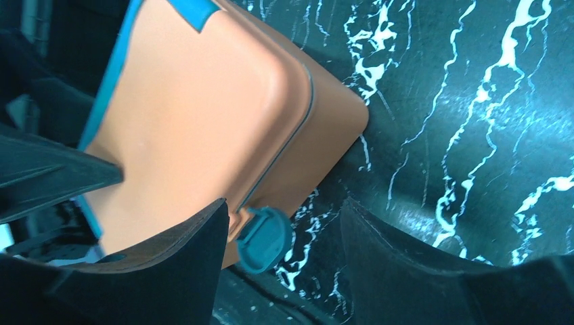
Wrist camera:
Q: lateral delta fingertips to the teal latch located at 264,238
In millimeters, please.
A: Left 14 millimetres.
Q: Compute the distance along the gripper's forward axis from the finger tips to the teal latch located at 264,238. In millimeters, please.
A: 12 millimetres.
